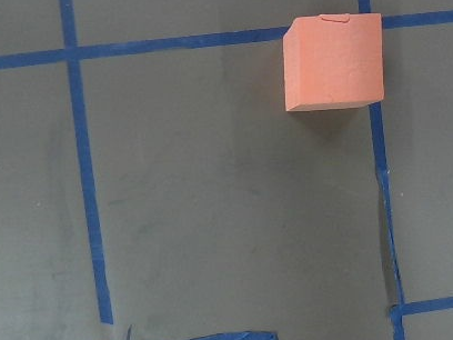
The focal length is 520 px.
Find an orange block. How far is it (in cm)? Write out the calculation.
Pixel: (332, 51)
Opposite edges: (285, 63), (381, 60)
Apparent size = √((381 − 285)² + (63 − 60)²) = 96 px
Real size ≈ 7.2 cm
Distance from the camera = focal length × real size ÷ apparent size = 520 × 7.2 ÷ 96 = 39.0 cm
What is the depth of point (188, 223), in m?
0.416
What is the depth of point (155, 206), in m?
0.413
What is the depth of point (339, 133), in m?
0.422
